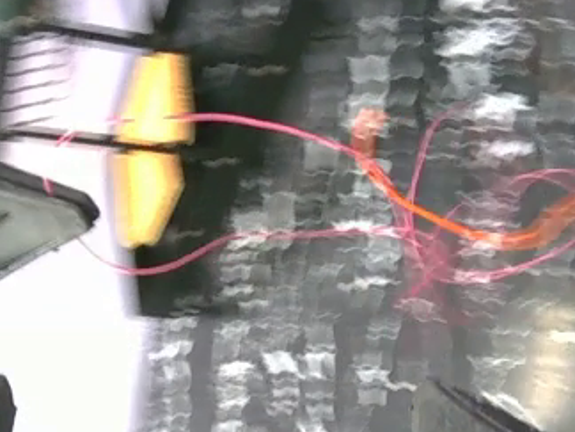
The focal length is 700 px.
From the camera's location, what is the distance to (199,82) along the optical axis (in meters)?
0.76

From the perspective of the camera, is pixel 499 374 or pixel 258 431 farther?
pixel 258 431

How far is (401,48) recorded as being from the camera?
21.10 inches

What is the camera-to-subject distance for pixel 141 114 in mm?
843

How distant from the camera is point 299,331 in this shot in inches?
24.00

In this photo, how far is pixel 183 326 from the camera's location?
2.649 ft

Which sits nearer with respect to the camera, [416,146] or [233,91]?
[416,146]

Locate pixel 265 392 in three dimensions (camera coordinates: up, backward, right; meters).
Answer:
(-0.166, -0.645, -0.021)

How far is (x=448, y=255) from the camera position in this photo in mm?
473

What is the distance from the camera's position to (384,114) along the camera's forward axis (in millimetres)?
543

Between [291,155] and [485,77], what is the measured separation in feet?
0.72

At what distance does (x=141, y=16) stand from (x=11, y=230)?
54.7 cm

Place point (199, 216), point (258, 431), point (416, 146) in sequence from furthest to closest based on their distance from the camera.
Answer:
point (199, 216) → point (258, 431) → point (416, 146)

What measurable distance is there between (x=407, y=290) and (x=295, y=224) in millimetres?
156

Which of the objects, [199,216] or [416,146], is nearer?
[416,146]

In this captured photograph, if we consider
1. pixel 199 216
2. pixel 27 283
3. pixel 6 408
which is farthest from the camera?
pixel 27 283

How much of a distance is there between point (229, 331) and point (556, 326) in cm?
38.2

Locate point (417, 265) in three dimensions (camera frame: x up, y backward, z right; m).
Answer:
(-0.036, -0.495, 0.090)

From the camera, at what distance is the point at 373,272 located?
1.755ft

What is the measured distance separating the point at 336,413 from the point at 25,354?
1.630 feet

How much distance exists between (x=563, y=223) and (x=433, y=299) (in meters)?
0.11

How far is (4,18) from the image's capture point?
0.53 metres

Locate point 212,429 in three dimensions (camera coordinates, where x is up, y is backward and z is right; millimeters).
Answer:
(-229, -725, -81)
